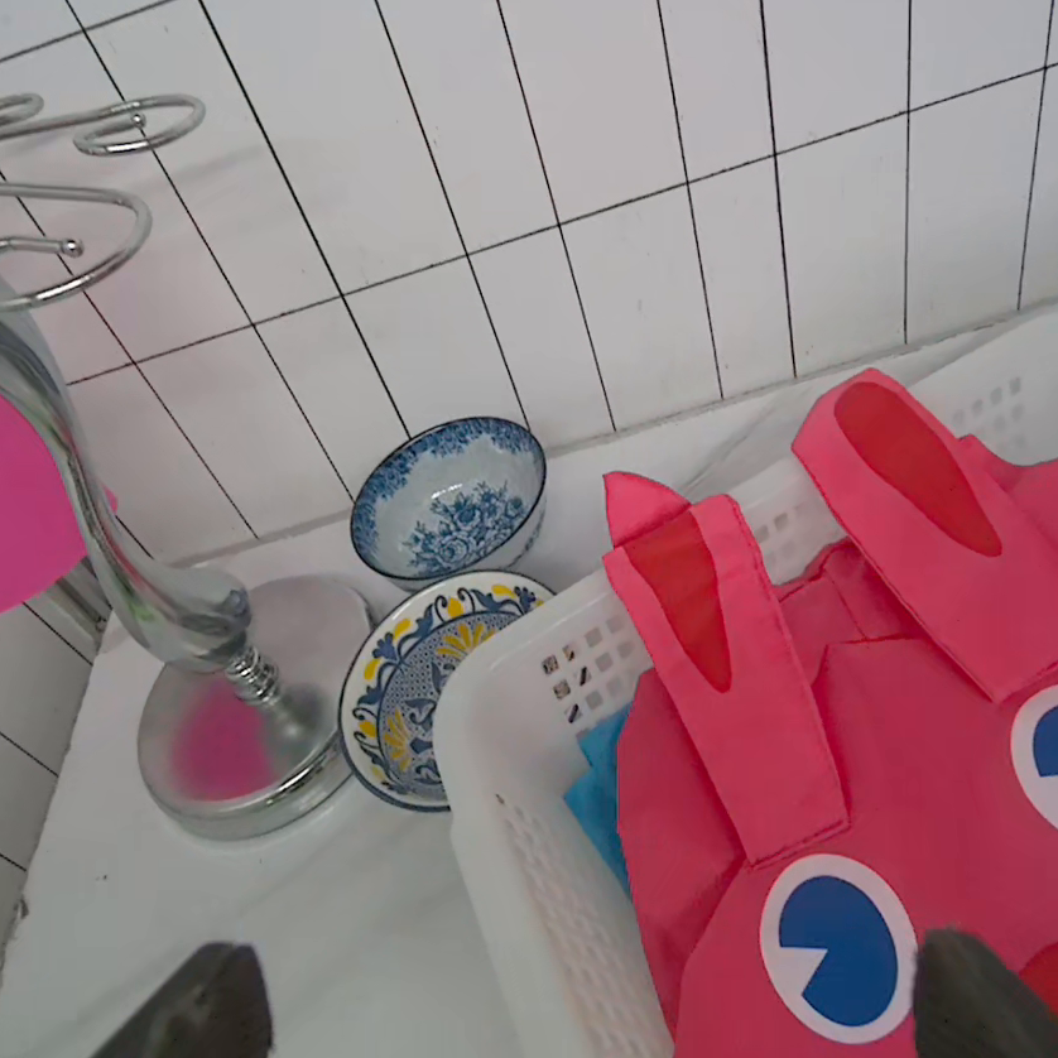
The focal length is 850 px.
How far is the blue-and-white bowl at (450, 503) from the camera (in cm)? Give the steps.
Physical span ≈ 12.7 cm
Opposite edges: (350, 525), (545, 478)
Span in the image = √((545 - 350)² + (525 - 478)²) = 201 px
Distance from the camera = focal length × physical span / span in the image = 850 × 12.7 / 201 = 53.7 cm
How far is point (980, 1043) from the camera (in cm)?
7.7
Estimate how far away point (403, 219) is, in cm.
46.6
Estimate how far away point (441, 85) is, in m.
0.43
